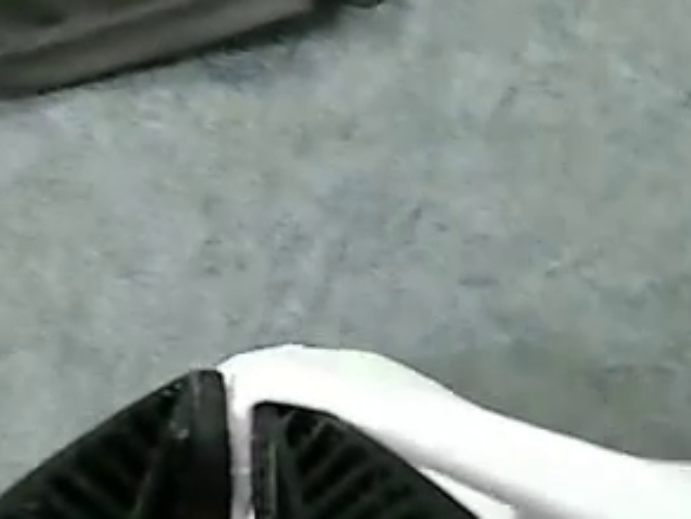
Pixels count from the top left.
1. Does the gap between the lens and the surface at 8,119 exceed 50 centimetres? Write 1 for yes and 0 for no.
0
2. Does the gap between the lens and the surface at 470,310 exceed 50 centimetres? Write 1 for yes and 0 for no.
0
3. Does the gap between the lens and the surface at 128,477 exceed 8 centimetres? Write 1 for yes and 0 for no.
1
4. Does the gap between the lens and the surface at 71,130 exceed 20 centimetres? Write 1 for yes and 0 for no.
1
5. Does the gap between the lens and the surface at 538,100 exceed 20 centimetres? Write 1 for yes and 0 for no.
1
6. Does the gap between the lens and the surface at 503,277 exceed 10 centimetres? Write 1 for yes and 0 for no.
1
